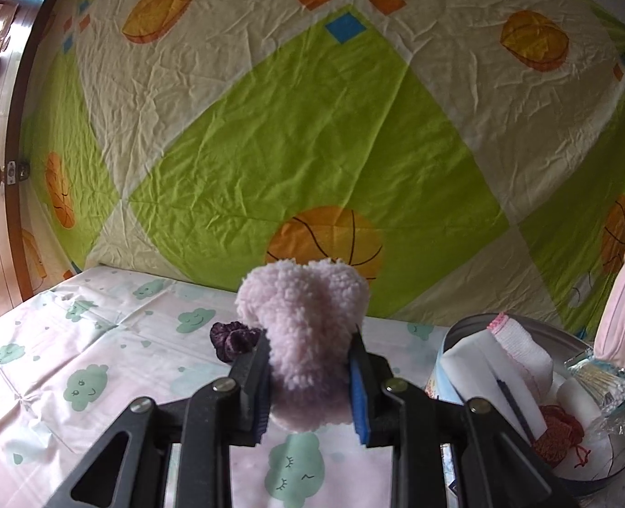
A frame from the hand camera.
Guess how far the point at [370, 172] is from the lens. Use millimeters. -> 300
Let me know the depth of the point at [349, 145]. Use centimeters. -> 29
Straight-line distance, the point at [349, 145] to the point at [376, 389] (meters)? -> 0.27
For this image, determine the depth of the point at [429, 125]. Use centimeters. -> 27
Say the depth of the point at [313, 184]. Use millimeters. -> 313
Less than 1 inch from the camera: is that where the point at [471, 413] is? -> no
